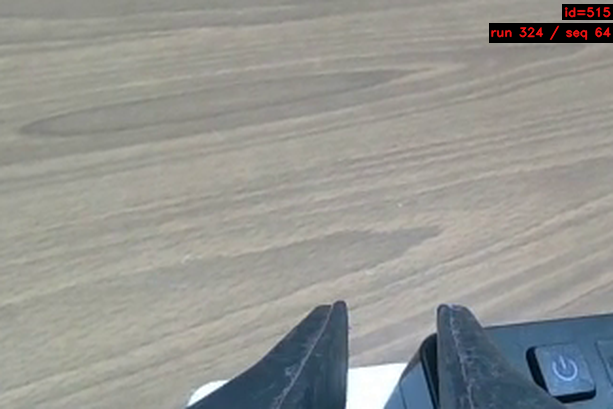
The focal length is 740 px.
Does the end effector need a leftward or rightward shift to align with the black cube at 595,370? right
